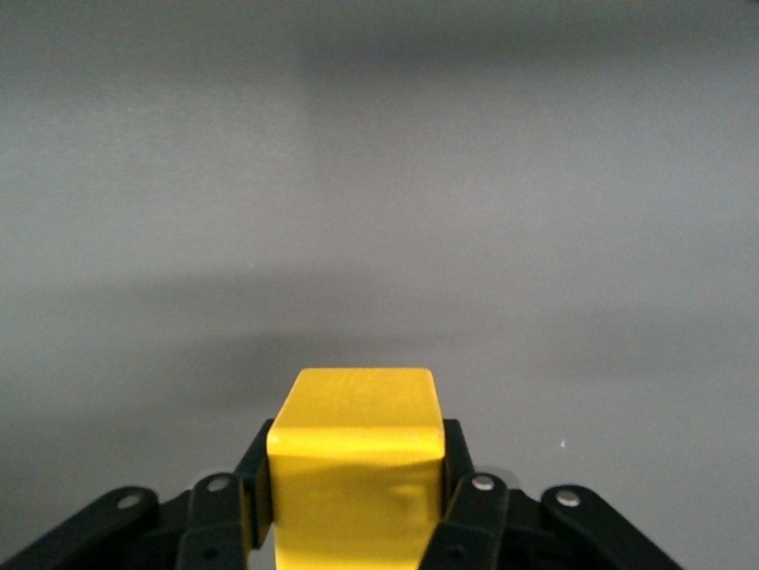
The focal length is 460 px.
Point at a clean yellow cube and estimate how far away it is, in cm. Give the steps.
Pixel: (356, 451)
Edges: (269, 469), (444, 469)
Size in pixels = 444 - 269 = 175 px
Physical size ≈ 4.9 cm
Depth = focal length * physical size / size in pixels = 460 * 4.9 / 175 = 12.9 cm
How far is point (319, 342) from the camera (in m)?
0.386
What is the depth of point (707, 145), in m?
0.354
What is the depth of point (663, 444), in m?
0.413
